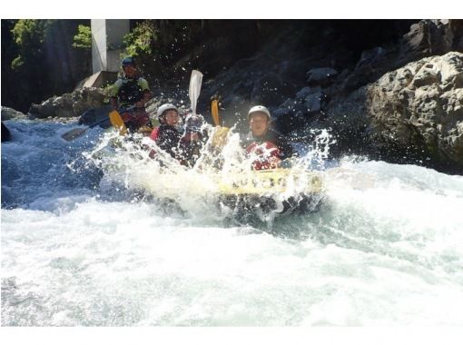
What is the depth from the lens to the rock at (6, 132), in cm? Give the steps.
Edges: (2, 121), (2, 142)
Physical size across the view ≈ 35.9 cm
Size in the image = 142 − 121 = 21 px
Focal length ≈ 430 px
Depth = focal length × physical size ÷ size in the image = 430 × 35.9 ÷ 21 = 735.1 cm
